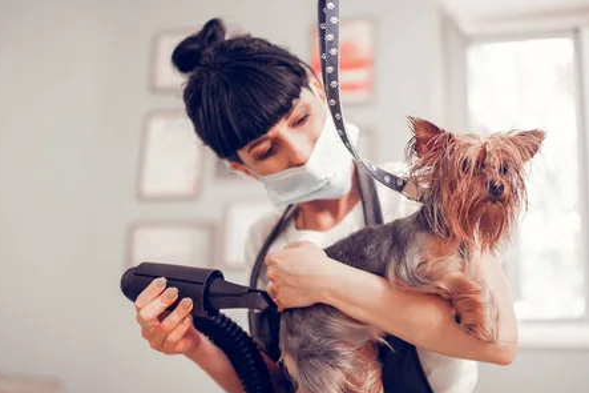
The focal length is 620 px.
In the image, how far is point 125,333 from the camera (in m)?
2.90

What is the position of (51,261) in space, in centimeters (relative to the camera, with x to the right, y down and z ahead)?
(-105, 28, 273)

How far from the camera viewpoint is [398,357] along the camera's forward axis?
123 centimetres

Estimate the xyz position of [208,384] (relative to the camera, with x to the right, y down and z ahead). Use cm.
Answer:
(-38, 84, 276)

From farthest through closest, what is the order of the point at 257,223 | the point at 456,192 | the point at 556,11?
the point at 556,11 > the point at 257,223 > the point at 456,192

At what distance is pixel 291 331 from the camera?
3.95ft

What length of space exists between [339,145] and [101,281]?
76.4 inches

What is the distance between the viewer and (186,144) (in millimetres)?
3036

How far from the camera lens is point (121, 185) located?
122 inches

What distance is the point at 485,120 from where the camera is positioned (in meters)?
2.74

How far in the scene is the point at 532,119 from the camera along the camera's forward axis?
2650mm

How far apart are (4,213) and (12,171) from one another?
16cm

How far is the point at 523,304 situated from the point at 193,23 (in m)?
2.10

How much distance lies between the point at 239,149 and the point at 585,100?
1893mm

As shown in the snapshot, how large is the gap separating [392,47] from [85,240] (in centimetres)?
172

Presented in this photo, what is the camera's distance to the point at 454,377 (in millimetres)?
1306

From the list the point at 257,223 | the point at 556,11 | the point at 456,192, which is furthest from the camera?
the point at 556,11

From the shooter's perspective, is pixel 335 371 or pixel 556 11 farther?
pixel 556 11

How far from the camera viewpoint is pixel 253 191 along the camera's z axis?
288 cm

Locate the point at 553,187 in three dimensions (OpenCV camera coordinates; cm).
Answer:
(113, -4, 265)

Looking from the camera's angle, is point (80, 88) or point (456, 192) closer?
point (456, 192)

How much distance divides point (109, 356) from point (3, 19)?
1.53m

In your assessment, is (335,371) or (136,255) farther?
(136,255)
